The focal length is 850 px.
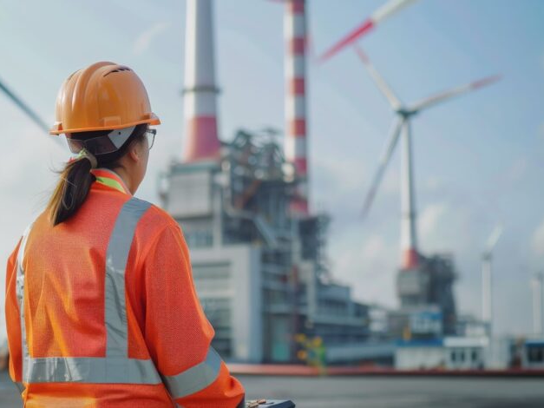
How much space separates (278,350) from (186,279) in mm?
48412

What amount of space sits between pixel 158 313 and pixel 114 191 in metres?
0.32

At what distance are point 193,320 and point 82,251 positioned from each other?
270 mm

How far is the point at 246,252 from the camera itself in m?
47.0

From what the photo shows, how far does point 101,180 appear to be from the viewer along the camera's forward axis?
1.82m

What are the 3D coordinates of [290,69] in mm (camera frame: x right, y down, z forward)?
(1354, -9973, 62920)

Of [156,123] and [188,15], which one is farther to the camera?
[188,15]

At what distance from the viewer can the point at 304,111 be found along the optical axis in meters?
62.6

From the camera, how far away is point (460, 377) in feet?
74.6

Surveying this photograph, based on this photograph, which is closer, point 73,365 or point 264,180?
point 73,365

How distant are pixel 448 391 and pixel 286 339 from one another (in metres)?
35.0

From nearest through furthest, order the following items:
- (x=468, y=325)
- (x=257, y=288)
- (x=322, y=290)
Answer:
1. (x=257, y=288)
2. (x=322, y=290)
3. (x=468, y=325)

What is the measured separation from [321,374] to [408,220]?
41.3 m

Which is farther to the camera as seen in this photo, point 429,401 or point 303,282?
point 303,282

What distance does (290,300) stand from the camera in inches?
2039

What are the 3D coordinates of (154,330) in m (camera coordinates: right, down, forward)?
(-0.22, 0.24, 1.61)

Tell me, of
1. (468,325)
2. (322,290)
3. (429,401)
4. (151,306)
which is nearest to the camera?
(151,306)

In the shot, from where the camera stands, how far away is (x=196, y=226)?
50569 millimetres

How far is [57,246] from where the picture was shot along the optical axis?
1.73 meters

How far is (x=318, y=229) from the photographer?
201 feet

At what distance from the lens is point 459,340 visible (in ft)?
138

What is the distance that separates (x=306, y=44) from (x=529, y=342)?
3684 cm

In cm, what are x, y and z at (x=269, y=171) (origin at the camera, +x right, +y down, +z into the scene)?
(-17, -206, 5357)
